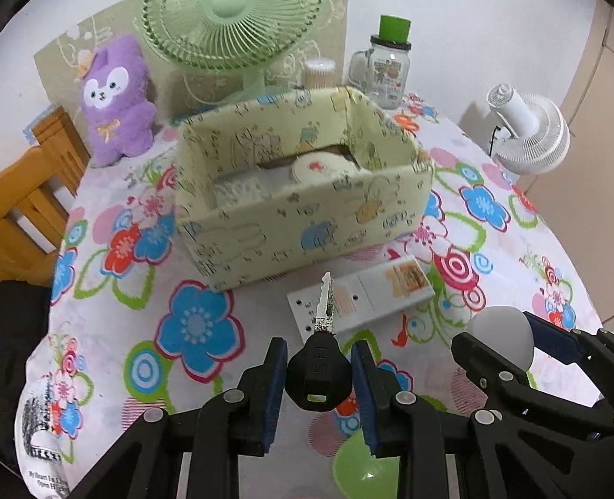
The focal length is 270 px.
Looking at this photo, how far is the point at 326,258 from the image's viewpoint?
0.243 meters

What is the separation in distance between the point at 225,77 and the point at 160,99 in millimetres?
132

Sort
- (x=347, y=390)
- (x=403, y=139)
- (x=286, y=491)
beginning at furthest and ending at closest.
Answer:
1. (x=403, y=139)
2. (x=286, y=491)
3. (x=347, y=390)

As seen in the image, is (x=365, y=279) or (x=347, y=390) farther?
(x=365, y=279)

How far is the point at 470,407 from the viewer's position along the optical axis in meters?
0.169

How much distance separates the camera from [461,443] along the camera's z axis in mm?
54

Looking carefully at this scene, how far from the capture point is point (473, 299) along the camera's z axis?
0.748ft

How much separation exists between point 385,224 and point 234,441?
203mm

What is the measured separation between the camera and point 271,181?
297 mm

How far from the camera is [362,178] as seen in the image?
0.568 feet

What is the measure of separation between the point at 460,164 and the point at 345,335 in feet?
1.072

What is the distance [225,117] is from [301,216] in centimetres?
15.3

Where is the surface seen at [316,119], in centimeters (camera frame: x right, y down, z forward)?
(1.0, -15.0, 28.2)

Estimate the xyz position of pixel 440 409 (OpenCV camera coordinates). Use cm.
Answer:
(11.0, 12.9, 17.2)

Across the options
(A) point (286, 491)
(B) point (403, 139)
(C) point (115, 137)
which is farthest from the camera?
(C) point (115, 137)

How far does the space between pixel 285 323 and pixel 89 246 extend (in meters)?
0.283

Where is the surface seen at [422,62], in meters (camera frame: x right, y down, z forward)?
(0.279, -0.481, 0.504)

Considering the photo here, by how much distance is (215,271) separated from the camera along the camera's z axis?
20.0 centimetres

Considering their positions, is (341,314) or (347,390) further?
(341,314)

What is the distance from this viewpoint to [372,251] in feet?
0.845

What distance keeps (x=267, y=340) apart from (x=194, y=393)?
7.8 centimetres

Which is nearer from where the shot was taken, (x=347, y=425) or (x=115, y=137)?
(x=347, y=425)

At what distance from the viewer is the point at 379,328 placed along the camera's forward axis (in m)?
0.214
